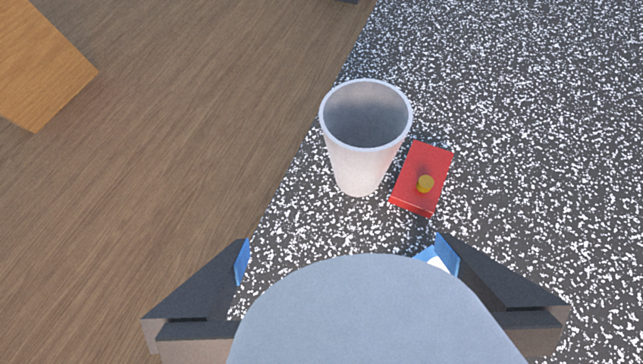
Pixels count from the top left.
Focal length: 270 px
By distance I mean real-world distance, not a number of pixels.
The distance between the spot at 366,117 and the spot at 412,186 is 8.2 centimeters.
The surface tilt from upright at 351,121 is 6 degrees.
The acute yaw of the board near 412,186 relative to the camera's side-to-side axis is 64 degrees.
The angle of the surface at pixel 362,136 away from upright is 6 degrees.
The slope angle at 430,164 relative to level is 0 degrees.
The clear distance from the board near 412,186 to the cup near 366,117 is 1.4 centimeters.
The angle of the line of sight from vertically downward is 26 degrees.
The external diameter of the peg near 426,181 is 1.4 centimeters.
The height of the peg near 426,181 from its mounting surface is 1.0 centimeters.
